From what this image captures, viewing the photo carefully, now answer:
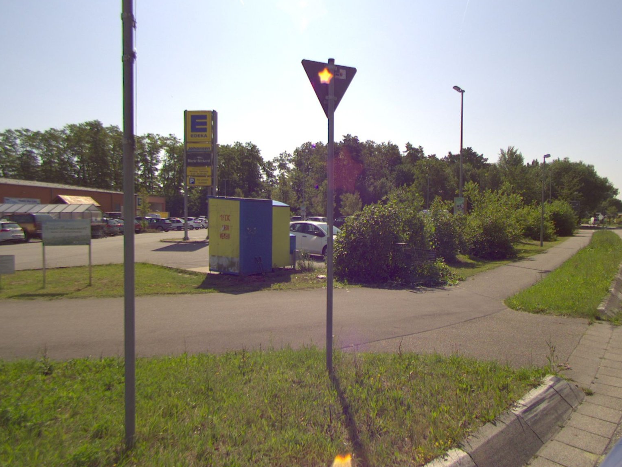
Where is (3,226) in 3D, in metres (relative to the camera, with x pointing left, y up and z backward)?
(19.03, 0.43, -25.32)

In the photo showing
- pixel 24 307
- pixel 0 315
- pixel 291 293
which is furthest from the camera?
pixel 291 293

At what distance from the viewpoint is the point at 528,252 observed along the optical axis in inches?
870

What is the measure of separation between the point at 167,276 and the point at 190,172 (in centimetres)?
1546

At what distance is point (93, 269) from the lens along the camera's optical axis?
12173mm

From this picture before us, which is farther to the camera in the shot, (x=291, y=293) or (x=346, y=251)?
(x=346, y=251)

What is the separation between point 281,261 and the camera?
495 inches

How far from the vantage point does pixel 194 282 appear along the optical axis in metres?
10.6

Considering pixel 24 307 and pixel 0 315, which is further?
pixel 24 307

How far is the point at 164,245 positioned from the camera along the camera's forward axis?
72.2ft

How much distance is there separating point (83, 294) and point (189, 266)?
495 cm

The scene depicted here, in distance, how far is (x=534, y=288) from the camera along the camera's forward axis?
9.46 m

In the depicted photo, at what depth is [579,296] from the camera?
7.55 metres

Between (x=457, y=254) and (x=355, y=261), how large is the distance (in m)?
7.64

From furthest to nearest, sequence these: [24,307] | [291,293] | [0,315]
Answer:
1. [291,293]
2. [24,307]
3. [0,315]

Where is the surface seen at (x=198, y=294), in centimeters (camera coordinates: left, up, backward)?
(247, -128, -895)

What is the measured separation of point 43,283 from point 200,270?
157 inches

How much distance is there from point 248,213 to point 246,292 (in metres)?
2.52

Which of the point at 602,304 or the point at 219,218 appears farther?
the point at 219,218

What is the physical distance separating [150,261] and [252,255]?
18.4 ft

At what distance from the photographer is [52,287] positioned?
31.7 feet

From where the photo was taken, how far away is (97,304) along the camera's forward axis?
301 inches

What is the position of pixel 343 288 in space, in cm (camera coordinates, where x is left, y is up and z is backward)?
(-80, -130, -992)
